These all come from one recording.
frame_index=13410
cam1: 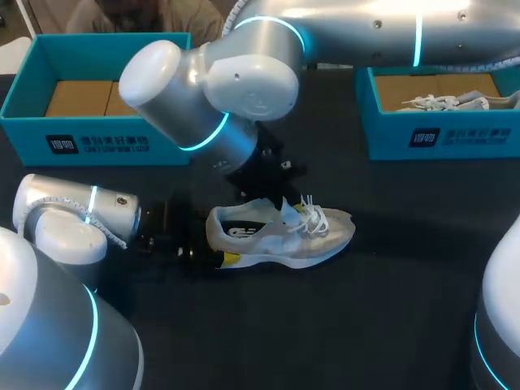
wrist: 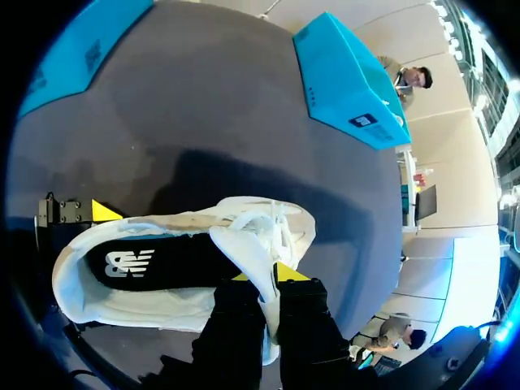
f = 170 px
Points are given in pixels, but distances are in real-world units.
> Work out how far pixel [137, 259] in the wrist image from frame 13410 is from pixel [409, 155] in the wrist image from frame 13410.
Close to 185.2 cm.
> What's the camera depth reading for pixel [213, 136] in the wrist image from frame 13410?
Roughly 20.5 cm from the viewpoint.
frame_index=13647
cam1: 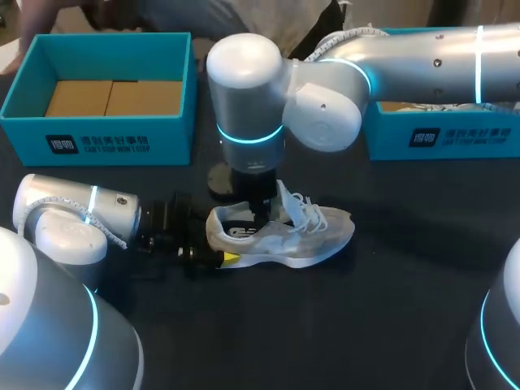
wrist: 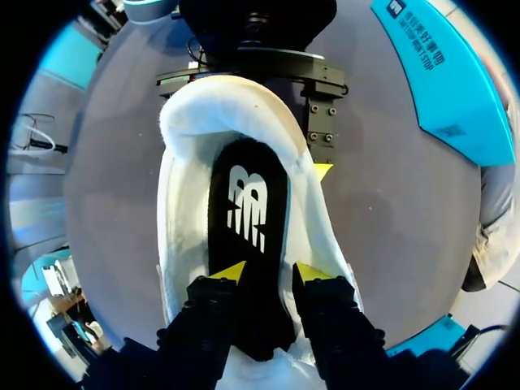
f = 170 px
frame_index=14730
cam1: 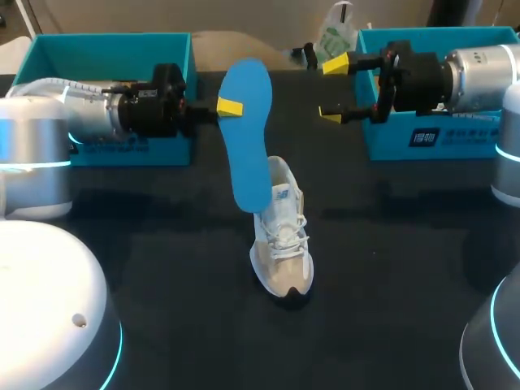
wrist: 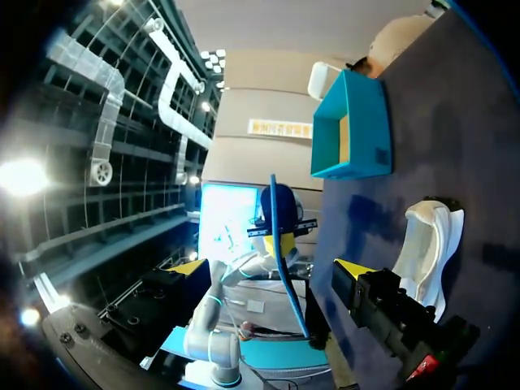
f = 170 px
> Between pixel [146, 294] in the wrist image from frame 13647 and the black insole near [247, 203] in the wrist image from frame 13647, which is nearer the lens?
Closer: the black insole near [247, 203] in the wrist image from frame 13647
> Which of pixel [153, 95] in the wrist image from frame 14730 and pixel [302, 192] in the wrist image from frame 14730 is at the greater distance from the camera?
Pixel [153, 95] in the wrist image from frame 14730 is further away.
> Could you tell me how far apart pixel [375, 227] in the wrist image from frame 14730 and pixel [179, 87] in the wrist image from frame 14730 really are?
About 668.1 cm.
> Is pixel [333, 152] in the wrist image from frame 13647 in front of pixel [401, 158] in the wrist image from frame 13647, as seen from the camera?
yes
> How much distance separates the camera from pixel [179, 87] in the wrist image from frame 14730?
I'd say 443.9 cm.
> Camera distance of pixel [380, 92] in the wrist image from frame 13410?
About 45.1 cm from the camera.
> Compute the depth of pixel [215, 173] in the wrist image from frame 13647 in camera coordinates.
11.6 cm.
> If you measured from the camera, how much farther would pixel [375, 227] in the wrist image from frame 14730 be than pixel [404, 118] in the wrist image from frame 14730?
Depth difference is 13.7 cm.
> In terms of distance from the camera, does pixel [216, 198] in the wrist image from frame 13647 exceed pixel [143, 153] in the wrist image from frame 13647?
no
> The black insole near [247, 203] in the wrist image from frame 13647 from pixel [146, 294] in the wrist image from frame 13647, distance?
Roughly 20.8 cm in a straight line.
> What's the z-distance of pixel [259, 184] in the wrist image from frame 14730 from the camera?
That's 199.9 cm.
